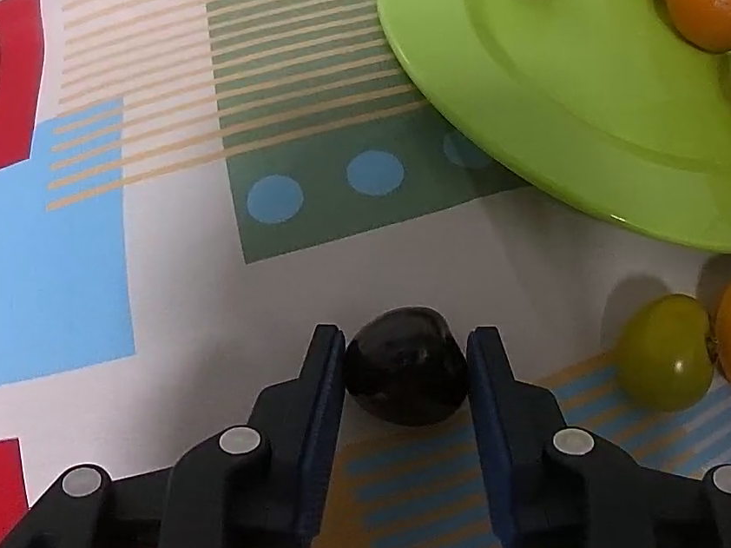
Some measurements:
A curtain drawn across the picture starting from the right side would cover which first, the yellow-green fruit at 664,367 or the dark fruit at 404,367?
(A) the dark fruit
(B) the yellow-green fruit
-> B
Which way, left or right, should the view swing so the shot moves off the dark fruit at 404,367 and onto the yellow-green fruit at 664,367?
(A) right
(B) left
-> A
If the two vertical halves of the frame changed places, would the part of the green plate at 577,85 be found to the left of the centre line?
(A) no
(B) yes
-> B
